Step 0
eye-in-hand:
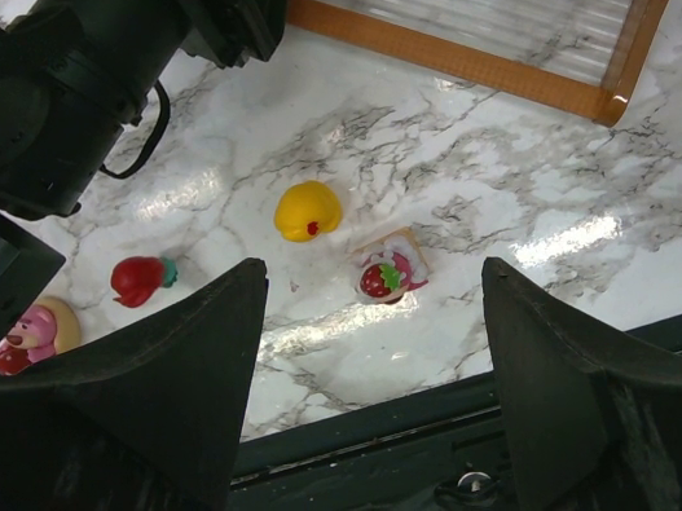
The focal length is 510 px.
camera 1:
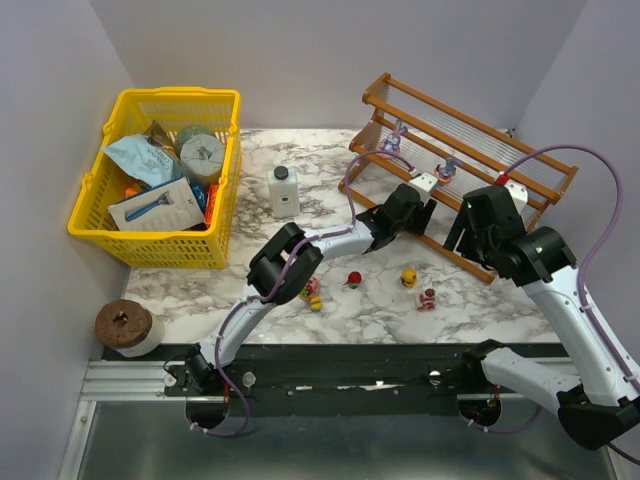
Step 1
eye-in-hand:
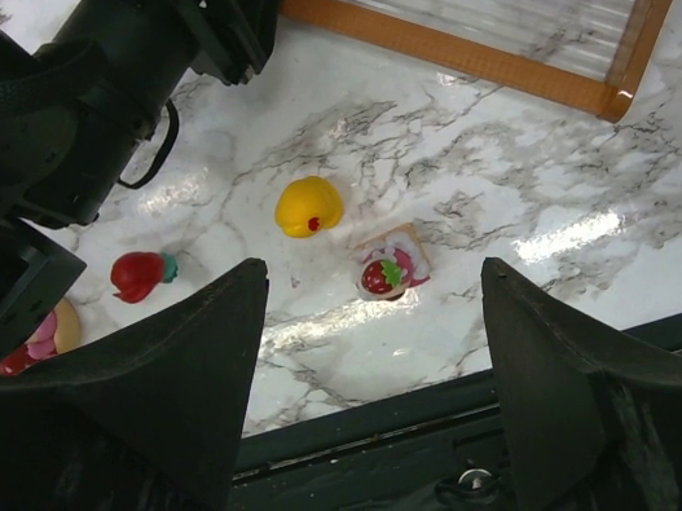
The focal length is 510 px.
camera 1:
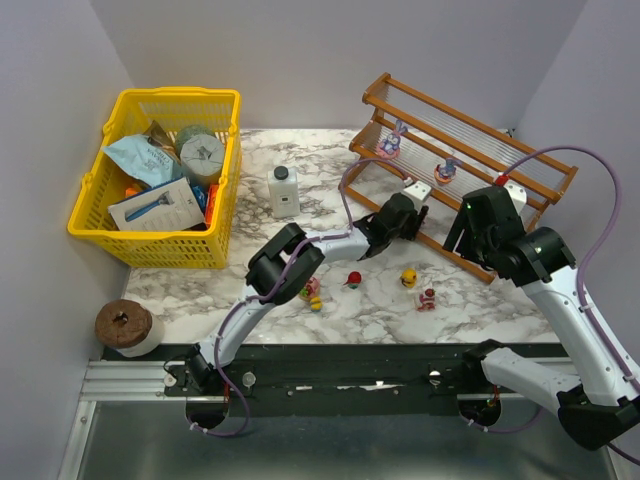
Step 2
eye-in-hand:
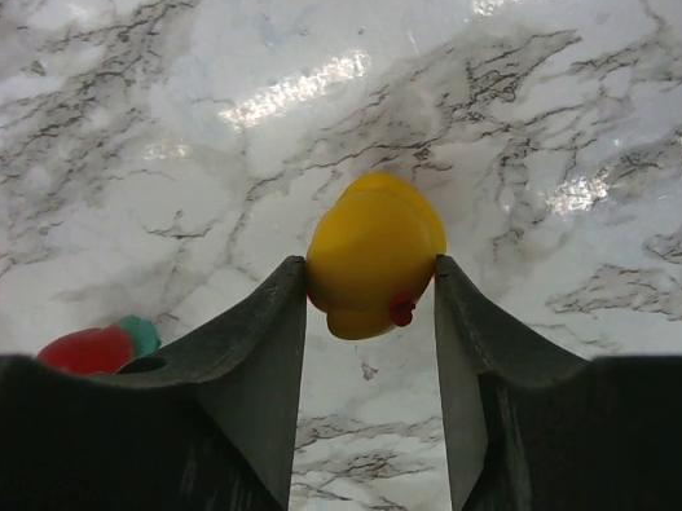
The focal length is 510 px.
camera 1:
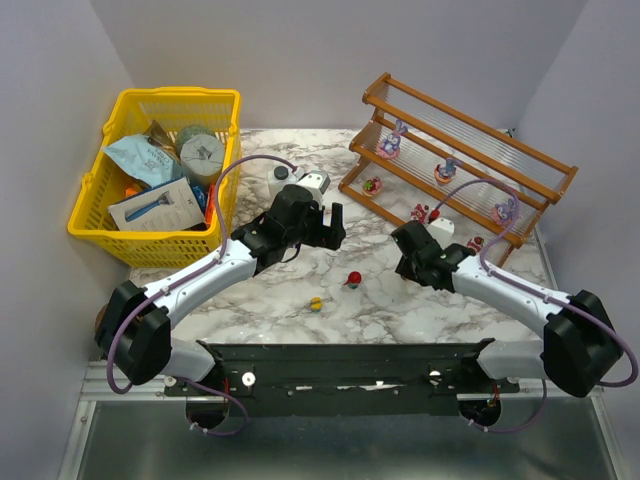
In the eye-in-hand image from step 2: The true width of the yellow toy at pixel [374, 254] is 34 mm.
